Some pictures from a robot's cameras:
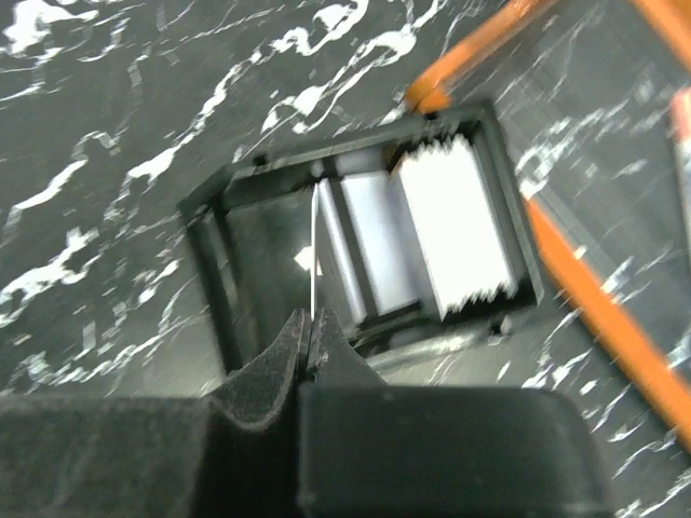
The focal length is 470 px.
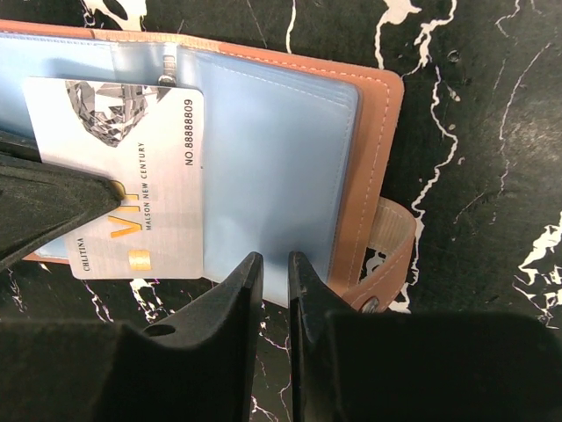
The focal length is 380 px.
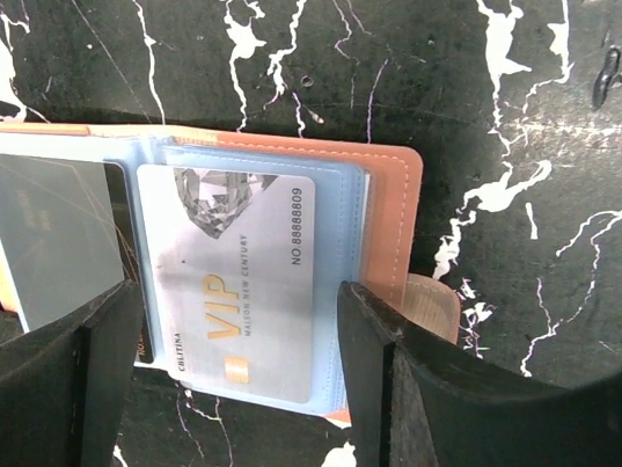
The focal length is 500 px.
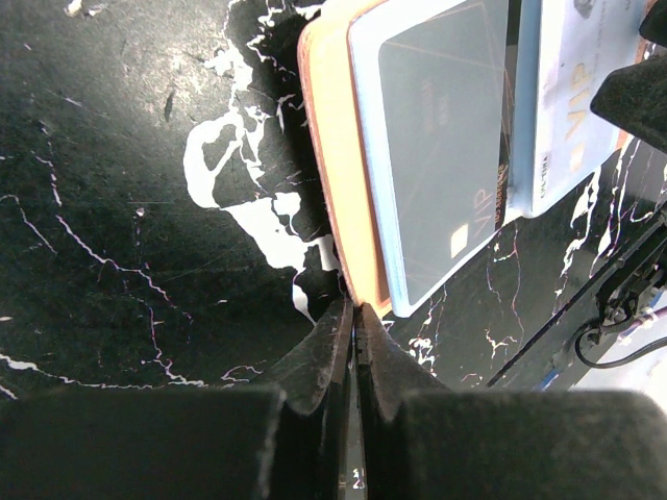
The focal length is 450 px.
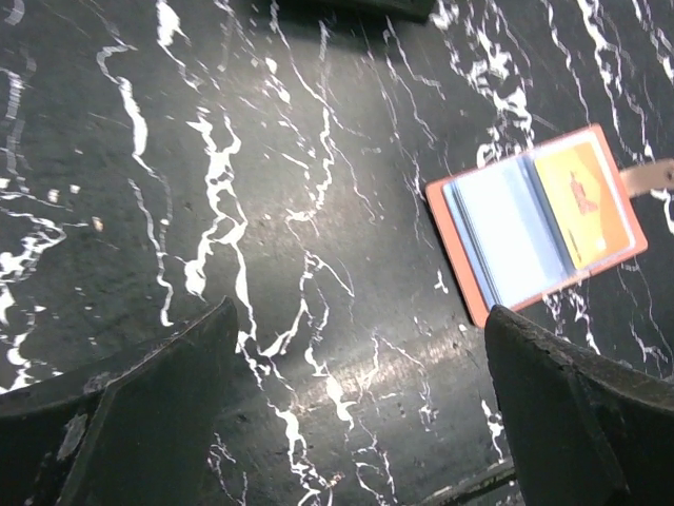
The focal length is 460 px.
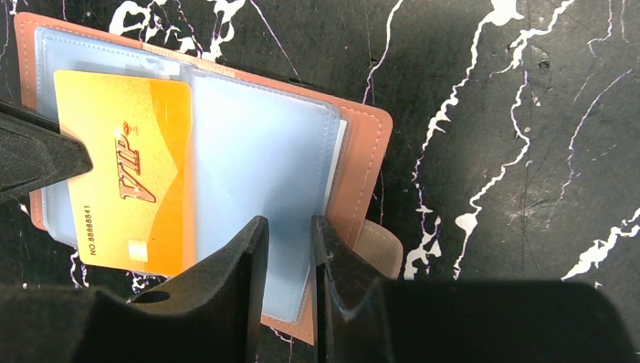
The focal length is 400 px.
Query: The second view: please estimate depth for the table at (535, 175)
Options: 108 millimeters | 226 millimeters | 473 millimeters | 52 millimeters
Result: 108 millimeters
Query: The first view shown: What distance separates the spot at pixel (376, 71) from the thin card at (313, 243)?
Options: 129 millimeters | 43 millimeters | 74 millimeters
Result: 129 millimeters
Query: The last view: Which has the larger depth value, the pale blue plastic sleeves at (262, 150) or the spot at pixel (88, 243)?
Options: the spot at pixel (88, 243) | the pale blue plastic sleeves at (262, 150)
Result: the spot at pixel (88, 243)
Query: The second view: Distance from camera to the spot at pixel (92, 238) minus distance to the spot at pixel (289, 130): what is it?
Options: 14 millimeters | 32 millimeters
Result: 32 millimeters
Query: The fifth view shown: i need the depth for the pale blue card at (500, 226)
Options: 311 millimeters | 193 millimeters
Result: 311 millimeters
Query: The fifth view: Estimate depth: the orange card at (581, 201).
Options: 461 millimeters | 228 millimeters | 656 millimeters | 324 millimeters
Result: 324 millimeters
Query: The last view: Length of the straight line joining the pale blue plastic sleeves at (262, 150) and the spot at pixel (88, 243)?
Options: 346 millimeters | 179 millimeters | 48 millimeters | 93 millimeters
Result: 93 millimeters
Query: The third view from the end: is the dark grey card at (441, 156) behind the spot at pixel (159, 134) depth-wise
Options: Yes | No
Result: Yes
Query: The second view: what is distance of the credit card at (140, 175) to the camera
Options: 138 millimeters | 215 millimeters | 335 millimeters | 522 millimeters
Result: 138 millimeters
